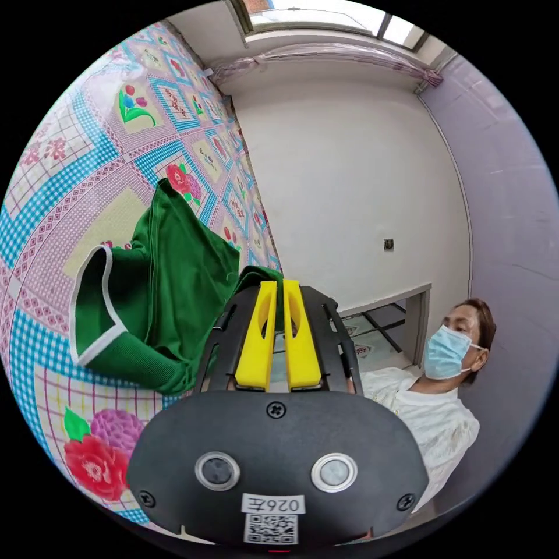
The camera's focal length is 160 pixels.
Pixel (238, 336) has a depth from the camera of 79 millimeters.
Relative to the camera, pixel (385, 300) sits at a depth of 1469 millimeters.
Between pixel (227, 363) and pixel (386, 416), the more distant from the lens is pixel (227, 363).
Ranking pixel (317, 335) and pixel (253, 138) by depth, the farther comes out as pixel (253, 138).
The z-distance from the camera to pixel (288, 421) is 43 millimeters.
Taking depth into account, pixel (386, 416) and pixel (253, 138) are 1871 millimeters apart.
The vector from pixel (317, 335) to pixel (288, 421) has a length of 46 millimeters.
